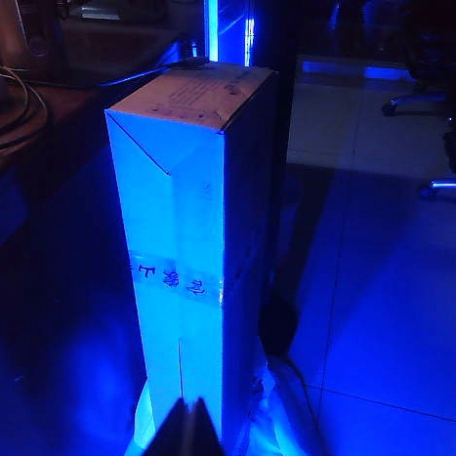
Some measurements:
Ignoring left-right and up-down, how far ahead of the fingers along the gripper's axis is the tall carton at pixel [191, 225]?
a. 94 millimeters
b. 52 millimeters
c. 172 millimeters
d. 313 millimeters
d
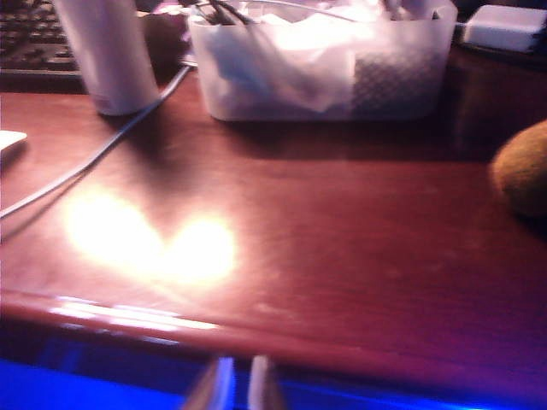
Ignoring left-right and up-down, how far ahead of the fingers along the gripper's axis is the kiwi at pixel [523, 176]?
a. 146 millimeters
b. 304 millimeters
a
